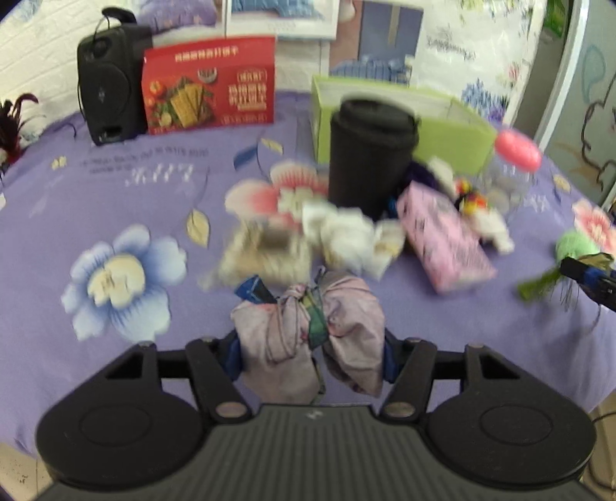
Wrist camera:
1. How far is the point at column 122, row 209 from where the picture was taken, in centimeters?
28.0 cm or so.
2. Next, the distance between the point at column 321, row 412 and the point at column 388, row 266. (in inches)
~8.4 in
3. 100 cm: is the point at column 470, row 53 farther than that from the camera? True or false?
false
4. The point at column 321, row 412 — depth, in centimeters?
Depth: 6.0 cm.
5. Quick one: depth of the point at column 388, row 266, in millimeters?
The camera is 262 mm from the point at column 388, row 266.
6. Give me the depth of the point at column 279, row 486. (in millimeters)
Somewhere near 38 mm.
